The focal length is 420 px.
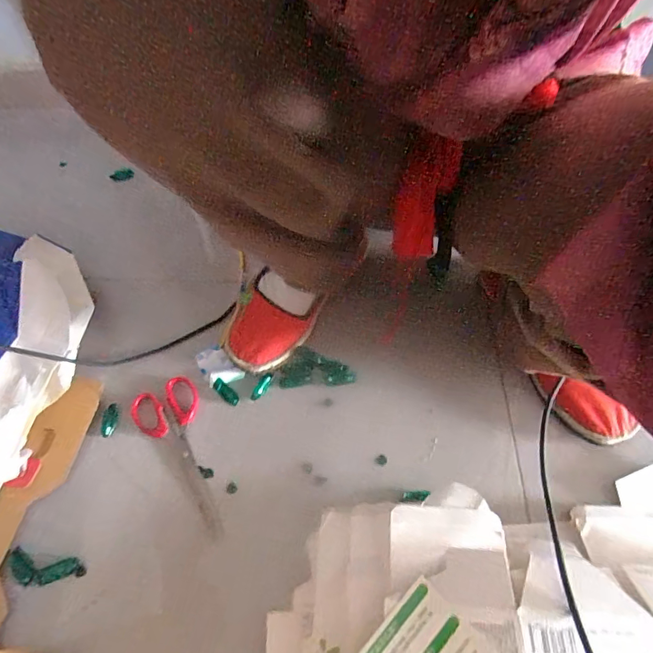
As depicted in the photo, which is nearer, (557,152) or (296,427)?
(557,152)

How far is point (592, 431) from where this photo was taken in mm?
413

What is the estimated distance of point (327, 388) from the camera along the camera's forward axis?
45.5 cm

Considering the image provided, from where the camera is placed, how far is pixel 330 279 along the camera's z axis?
0.453 metres

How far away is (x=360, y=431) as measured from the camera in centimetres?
43.4

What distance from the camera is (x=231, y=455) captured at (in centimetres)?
42.2

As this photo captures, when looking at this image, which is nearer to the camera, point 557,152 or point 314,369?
point 557,152

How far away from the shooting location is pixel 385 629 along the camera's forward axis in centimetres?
29.6

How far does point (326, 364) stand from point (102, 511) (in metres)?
0.260

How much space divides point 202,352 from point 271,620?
27.2cm

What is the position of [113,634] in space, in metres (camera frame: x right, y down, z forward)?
(-0.176, 0.255, 0.344)

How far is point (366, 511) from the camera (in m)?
0.370

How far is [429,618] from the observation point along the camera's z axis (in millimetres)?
293

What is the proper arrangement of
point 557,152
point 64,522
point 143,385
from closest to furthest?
1. point 557,152
2. point 64,522
3. point 143,385

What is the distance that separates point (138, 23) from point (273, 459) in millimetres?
387

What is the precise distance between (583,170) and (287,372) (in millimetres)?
321

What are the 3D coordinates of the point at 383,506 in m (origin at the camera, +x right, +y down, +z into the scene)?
(0.051, 0.160, 0.370)

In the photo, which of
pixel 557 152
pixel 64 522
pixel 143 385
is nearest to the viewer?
pixel 557 152

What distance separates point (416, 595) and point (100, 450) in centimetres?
32.9

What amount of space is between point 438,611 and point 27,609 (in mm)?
341

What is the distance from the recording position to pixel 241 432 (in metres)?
0.434

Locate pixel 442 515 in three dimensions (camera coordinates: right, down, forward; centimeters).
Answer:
(9.9, 16.0, 35.3)
